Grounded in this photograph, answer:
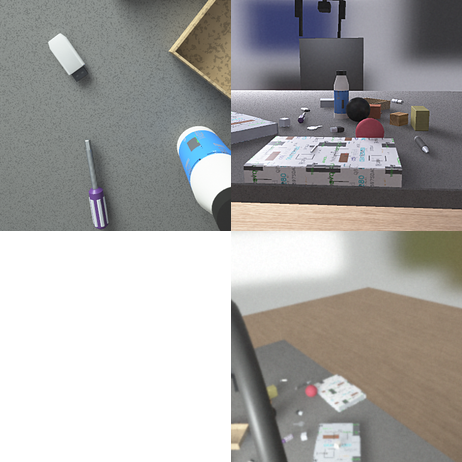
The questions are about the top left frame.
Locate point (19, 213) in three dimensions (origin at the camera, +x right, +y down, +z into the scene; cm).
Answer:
(-10.7, 10.9, 34.9)

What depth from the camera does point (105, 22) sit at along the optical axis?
29.7cm

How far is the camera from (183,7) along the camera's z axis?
0.951ft

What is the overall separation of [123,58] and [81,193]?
15.1 cm

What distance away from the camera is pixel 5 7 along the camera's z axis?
30.0 centimetres

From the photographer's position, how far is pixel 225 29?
0.949 ft

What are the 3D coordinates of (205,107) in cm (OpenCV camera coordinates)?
(8.9, -0.8, 30.9)

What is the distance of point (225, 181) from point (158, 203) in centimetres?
14.3

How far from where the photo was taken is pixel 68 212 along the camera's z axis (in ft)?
1.131

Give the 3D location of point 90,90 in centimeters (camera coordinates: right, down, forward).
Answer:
(-2.4, -2.5, 31.3)

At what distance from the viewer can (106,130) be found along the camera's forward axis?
1.054 ft

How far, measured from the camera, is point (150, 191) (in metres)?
0.333

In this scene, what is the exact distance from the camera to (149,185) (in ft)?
1.088

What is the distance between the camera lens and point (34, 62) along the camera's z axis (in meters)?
0.310
